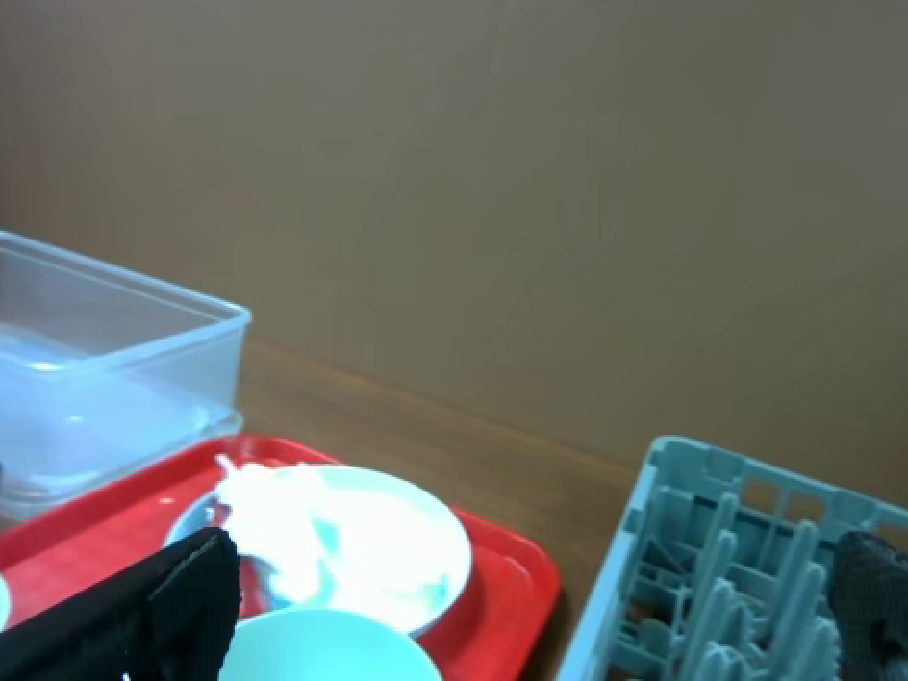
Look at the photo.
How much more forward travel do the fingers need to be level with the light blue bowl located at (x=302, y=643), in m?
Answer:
Around 0.142 m to go.
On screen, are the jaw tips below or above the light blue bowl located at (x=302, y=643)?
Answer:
In the image, the jaw tips are above the light blue bowl located at (x=302, y=643).
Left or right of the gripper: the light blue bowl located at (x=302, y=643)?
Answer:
Left, judging by the image.
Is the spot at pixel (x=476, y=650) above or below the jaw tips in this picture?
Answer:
In the picture, the spot at pixel (x=476, y=650) is below the jaw tips.
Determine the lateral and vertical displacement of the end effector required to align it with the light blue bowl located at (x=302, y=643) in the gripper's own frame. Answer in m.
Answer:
Move 0.115 m to the left and 0.195 m down.
